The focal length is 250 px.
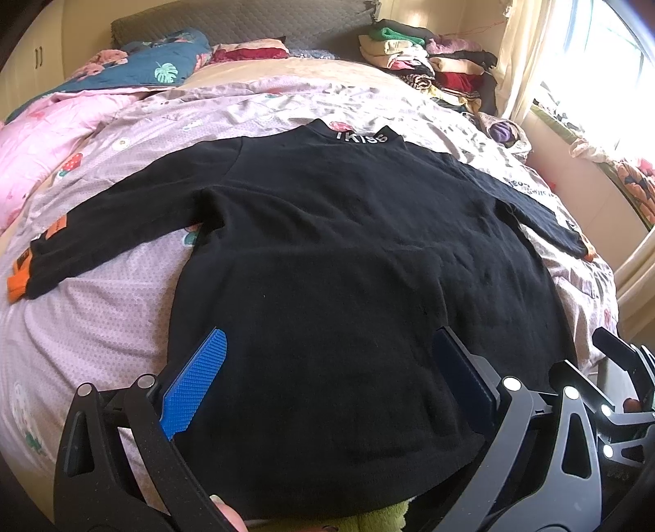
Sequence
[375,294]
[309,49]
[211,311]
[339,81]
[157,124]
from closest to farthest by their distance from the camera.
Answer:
[211,311] → [375,294] → [157,124] → [339,81] → [309,49]

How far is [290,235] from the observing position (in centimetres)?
21.3

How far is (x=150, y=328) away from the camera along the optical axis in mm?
149

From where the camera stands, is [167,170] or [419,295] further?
[167,170]

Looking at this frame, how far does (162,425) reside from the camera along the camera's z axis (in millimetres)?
50

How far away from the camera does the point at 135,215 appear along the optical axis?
20.7 centimetres

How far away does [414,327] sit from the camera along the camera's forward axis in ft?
0.588

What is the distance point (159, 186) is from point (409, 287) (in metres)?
0.285

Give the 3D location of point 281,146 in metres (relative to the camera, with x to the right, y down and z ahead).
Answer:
(-0.062, -0.156, 0.315)

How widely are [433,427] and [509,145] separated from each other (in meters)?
1.691

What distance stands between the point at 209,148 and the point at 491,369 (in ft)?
1.145

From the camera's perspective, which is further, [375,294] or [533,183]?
[533,183]

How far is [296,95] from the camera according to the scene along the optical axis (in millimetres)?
520

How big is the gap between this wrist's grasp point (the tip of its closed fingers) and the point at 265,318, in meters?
0.053

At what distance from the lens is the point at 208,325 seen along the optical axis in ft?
0.497

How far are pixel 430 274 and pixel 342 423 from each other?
0.136 metres

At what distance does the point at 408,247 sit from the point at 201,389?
0.640ft

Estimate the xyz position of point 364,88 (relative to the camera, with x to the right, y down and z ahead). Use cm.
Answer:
(10.9, -50.0, 60.4)

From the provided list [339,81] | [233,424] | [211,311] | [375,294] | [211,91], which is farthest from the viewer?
[339,81]

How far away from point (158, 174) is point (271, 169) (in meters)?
0.143

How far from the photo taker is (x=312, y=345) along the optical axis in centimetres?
16.0

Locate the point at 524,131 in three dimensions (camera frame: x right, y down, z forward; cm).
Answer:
(143.5, -94.1, 123.0)

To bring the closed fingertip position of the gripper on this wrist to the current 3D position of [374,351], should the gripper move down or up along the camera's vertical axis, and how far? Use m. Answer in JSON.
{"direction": "down", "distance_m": 0.028}

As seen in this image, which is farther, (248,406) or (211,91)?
(211,91)

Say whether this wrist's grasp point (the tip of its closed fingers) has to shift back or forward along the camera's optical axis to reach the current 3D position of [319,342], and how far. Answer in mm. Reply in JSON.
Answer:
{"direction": "forward", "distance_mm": 32}

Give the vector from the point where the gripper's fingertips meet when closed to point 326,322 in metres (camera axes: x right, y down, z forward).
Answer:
(0.000, 0.008, 0.040)

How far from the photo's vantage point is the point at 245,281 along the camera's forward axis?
0.573 feet
